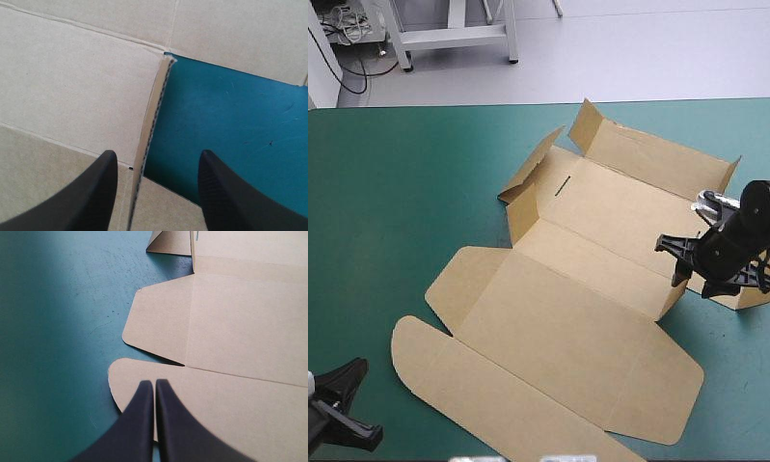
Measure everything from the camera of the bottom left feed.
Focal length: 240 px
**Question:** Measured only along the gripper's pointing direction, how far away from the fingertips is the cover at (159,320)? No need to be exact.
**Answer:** approximately 26 cm

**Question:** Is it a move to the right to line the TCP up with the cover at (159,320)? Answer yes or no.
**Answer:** yes

